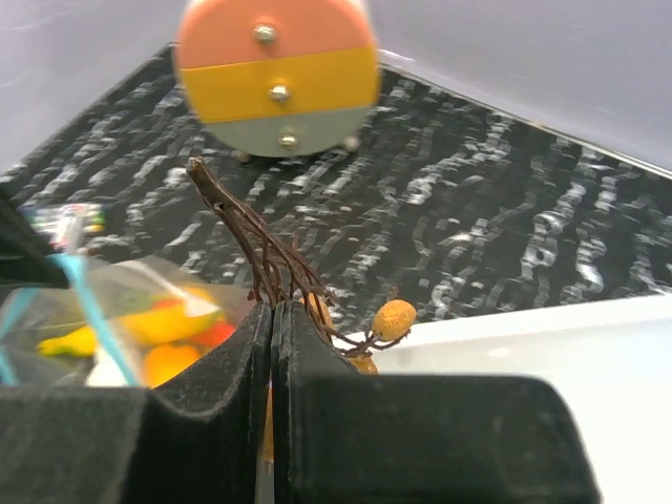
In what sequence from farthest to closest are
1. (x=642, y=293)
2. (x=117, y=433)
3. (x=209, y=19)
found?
(x=642, y=293)
(x=209, y=19)
(x=117, y=433)

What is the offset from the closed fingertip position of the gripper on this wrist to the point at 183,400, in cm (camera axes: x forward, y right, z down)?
(-7.9, -0.4, 0.5)

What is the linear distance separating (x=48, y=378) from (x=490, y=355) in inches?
14.66

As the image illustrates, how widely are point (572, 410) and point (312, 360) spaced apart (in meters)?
0.061

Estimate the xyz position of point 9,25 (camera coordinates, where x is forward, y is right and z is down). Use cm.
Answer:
(63.0, -48.0, -33.4)

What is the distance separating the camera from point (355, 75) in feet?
1.697

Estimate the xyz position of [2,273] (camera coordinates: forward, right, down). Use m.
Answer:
(0.285, -0.223, 0.014)

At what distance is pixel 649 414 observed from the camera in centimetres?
44.1

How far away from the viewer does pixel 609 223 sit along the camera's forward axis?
1.816 ft

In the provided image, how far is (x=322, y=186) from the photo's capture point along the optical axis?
24.33 inches

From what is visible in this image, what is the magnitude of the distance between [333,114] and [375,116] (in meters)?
0.133

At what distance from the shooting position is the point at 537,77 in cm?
61.4

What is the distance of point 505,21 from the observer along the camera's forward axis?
1.918 feet

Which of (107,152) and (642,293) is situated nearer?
(642,293)

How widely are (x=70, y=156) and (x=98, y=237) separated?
185 millimetres

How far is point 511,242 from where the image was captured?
55.2 cm

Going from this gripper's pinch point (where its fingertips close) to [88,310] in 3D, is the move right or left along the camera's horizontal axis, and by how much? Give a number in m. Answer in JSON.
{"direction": "left", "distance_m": 0.143}

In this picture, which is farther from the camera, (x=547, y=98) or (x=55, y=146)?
(x=55, y=146)

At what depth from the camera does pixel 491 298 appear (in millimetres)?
517

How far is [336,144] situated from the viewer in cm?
61.0

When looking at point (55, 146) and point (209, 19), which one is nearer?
point (209, 19)

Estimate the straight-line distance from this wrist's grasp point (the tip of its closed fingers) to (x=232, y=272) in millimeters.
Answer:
428

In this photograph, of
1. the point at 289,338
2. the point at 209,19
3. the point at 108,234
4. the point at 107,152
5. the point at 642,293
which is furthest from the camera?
the point at 107,152

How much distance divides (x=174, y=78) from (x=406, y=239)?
19.92 inches

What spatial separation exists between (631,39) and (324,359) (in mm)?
585

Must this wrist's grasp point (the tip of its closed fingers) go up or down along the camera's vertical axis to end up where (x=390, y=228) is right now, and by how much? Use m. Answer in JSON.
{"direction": "up", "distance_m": 0.048}

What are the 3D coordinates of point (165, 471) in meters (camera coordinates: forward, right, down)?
(0.042, -0.017, 0.021)
